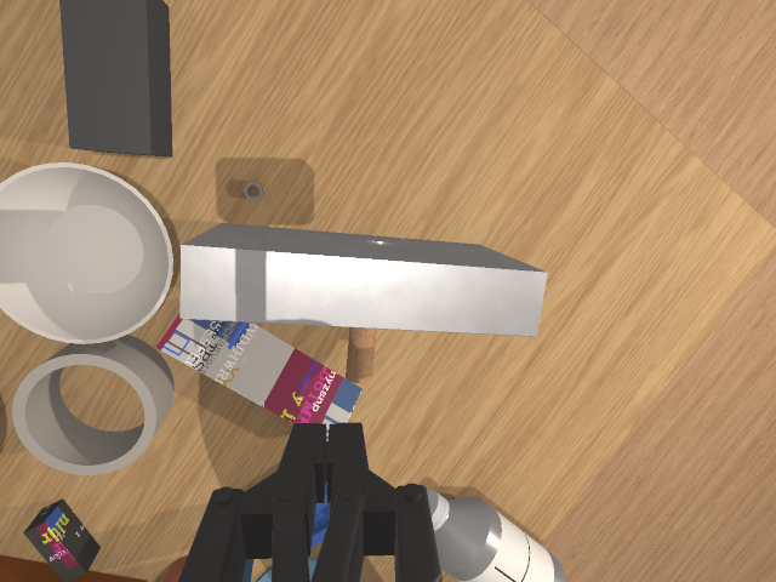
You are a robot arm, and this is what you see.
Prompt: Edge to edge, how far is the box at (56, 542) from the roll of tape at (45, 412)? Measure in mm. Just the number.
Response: 60

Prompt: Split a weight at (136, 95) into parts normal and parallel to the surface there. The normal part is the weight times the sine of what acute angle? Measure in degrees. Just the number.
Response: 90

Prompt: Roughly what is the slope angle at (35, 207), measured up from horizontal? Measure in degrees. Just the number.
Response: 45

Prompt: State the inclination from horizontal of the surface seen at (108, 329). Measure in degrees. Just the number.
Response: 61

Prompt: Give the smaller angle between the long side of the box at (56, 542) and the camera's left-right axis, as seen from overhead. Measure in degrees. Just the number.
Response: 66

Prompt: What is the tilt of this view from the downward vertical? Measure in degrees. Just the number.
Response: 16

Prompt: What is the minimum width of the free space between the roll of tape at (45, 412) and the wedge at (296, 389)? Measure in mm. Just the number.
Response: 15

